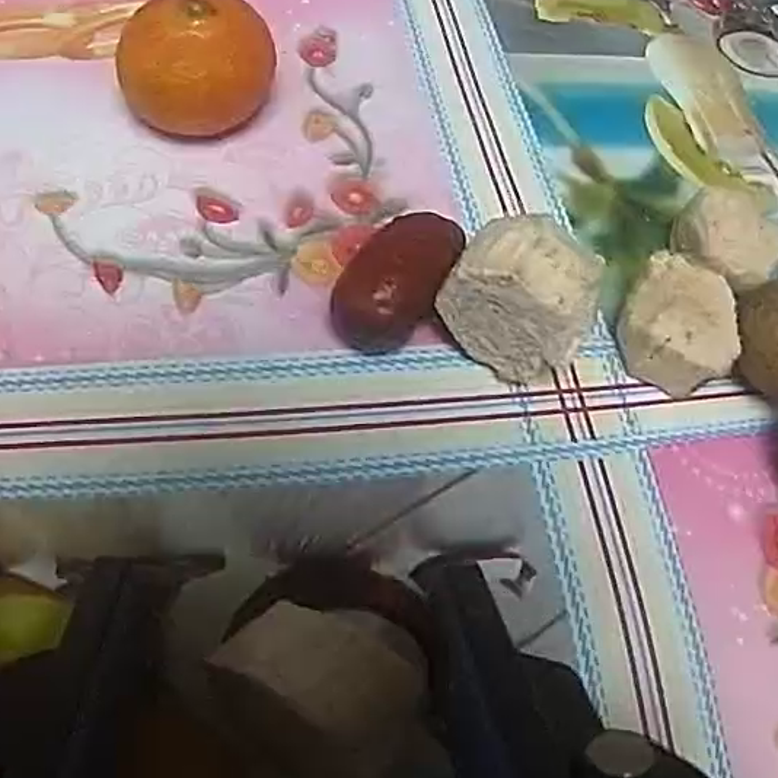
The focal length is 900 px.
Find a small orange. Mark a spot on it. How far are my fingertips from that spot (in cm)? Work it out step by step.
Where the fingertips would meet: at (286, 585), depth ≈ 13.1 cm
Small orange: at (195, 53), depth ≈ 16.4 cm
Forward = object depth - fingertip depth = 16.4 - 13.1 = 3.3 cm
Right of the fingertips ≈ -1.7 cm
Down from the fingertips ≈ -9.2 cm
Distance = √(forward² + right² + down²) = √(3.3² + (-1.7)² + (-9.2)²) = 9.9 cm
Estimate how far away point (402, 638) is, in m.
0.108
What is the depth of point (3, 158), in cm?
17.7
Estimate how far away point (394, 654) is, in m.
0.103
